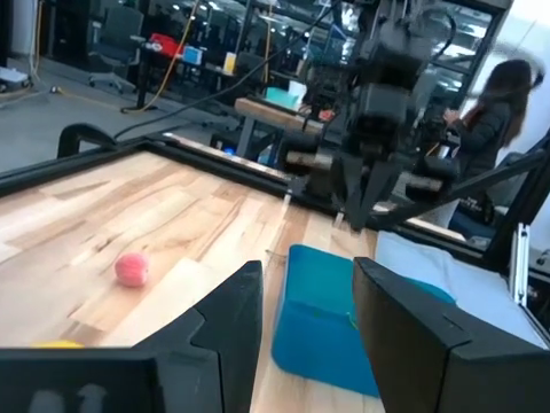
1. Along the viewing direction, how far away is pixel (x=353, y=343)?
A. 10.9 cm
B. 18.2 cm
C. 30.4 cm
C
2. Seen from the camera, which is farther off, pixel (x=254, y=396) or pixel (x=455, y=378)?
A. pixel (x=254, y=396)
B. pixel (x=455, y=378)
A
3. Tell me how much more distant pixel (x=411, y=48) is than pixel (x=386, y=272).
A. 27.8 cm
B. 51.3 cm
A
